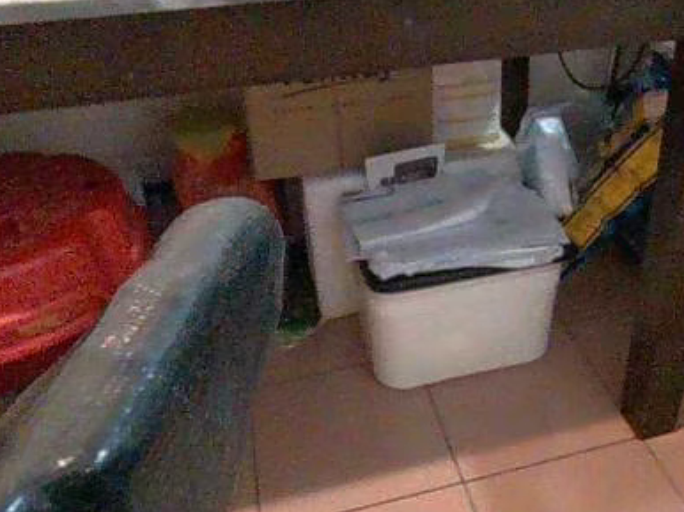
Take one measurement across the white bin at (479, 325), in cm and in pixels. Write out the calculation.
Physical size ≈ 29.7 cm
Edge pixels: (367, 333), (549, 321)
Size in the image = √((549 - 367)² + (333 - 321)²) = 182 px
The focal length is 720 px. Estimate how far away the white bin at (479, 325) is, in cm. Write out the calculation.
Depth = focal length × physical size / size in the image = 720 × 29.7 / 182 = 117.5 cm
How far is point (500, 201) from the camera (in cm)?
115.2
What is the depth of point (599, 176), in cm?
120.6
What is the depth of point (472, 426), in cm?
109.2
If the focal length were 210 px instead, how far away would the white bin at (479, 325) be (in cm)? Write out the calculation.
Depth = focal length × physical size / size in the image = 210 × 29.7 / 182 = 34.3 cm
